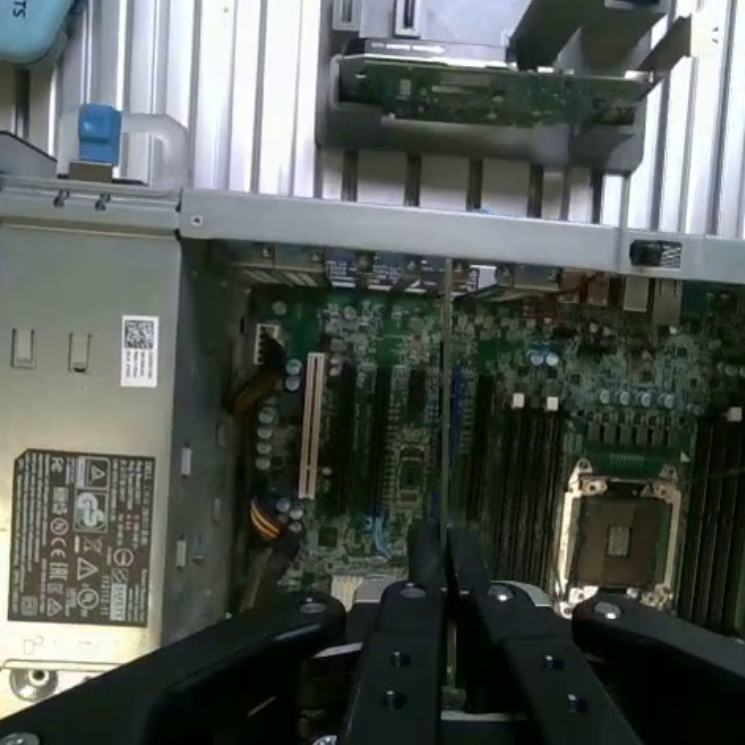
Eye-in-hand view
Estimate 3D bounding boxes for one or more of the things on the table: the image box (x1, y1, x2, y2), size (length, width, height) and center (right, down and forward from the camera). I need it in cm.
- black plastic part: [366, 366, 391, 516], [8.8, 1.0, 2.5], [0.3, 4.1, 38.3] cm

